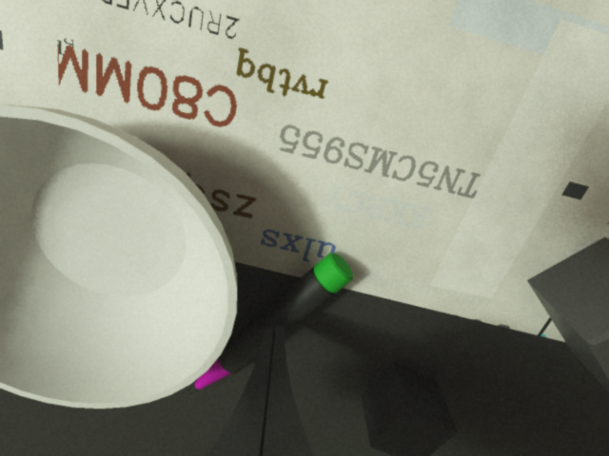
Shift the hand to face the bowl @ (x=104, y=265): how much over and up or down? In cm, please. -> 7.6 centimeters to the left, 2.5 centimeters up
How far should the end effector advance along its axis to be level with the bowl @ (x=104, y=265)? In cm, please. -> about 1.5 centimeters
Measure how far the surface at (x=148, y=310) is from the gripper's fingertips. In cm, please. -> about 5.9 centimeters
What is the lateral distance, with direction, from the gripper tips to the surface at (x=209, y=13)? In cm, please. -> 1.9 centimeters to the left
